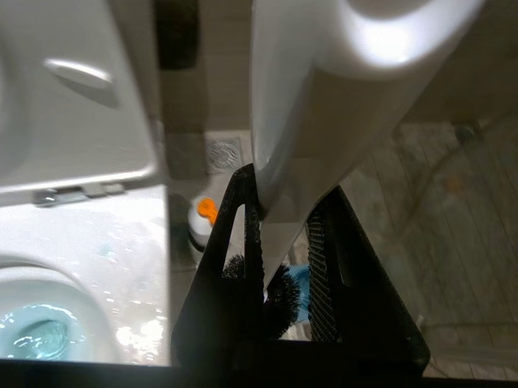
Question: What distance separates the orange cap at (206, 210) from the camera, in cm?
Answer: 58.5 cm

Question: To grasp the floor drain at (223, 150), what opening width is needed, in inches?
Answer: 3.7 in

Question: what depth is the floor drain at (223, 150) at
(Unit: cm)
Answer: 93.6 cm

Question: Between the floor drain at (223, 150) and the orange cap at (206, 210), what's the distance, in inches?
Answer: 15.0 in

